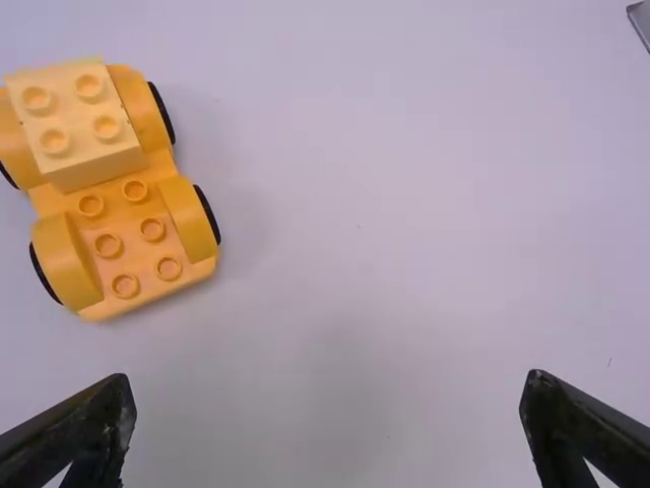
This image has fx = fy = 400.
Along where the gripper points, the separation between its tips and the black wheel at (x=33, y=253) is 4.7cm.
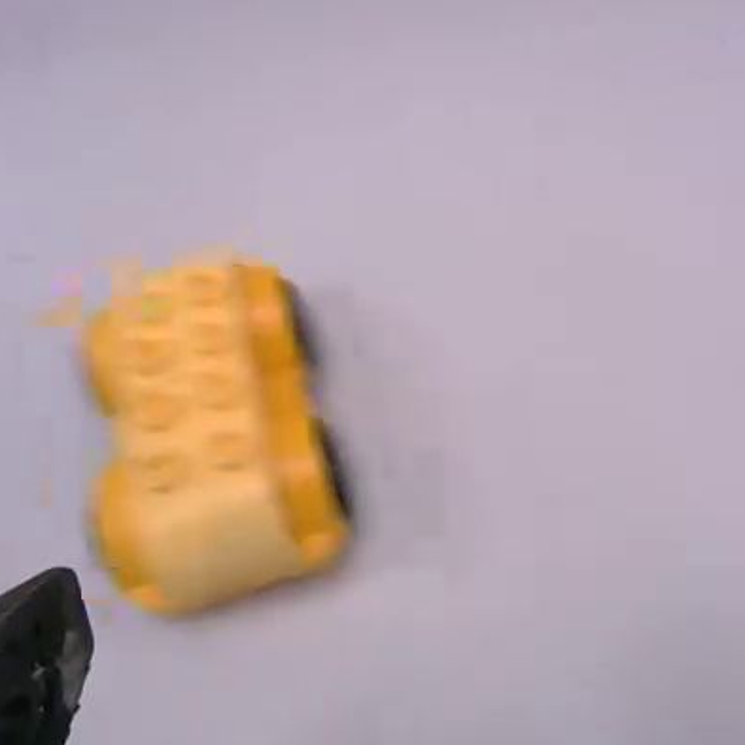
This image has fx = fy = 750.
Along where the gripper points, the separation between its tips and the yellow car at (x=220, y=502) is 6.6cm.
